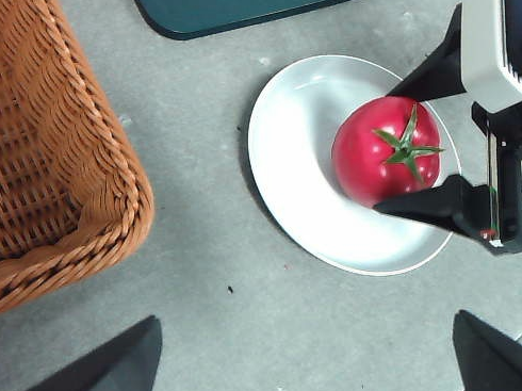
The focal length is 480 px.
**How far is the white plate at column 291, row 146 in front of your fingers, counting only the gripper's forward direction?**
around 10.5 inches

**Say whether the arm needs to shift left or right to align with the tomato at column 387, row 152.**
right

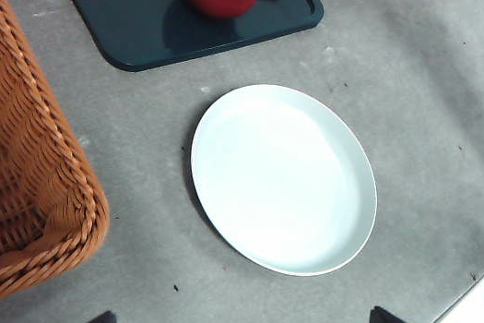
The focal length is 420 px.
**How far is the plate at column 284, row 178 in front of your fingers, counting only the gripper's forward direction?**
around 11.0 inches

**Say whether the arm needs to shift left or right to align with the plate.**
right

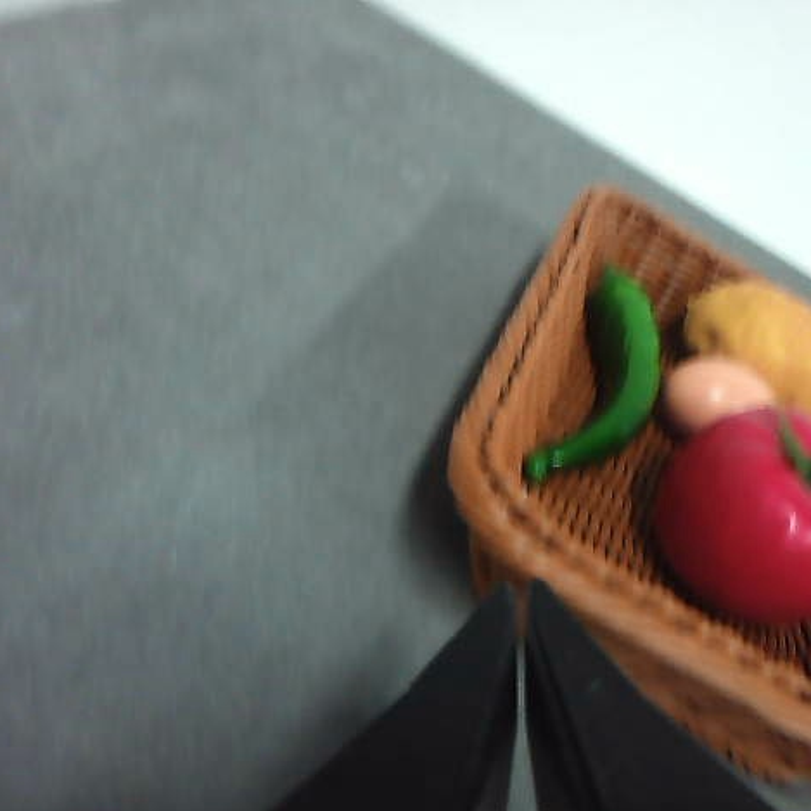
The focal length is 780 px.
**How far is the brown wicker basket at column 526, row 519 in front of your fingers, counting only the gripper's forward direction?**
around 3.2 inches

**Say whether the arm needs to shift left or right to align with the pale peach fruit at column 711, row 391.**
right

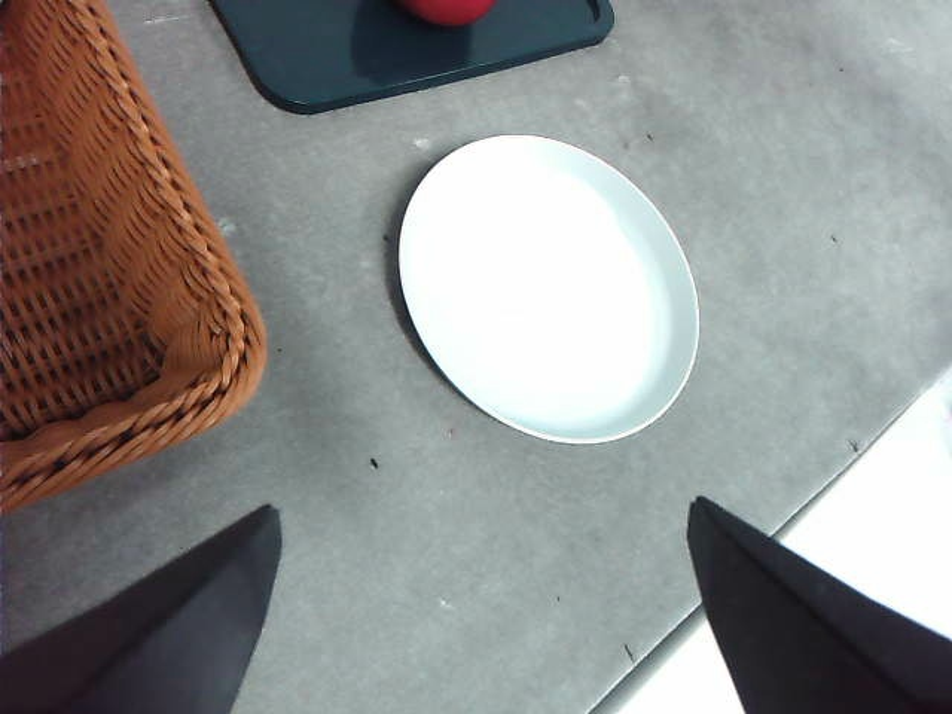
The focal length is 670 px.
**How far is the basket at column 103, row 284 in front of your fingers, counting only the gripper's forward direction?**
around 7.3 inches

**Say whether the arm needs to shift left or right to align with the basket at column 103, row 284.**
left

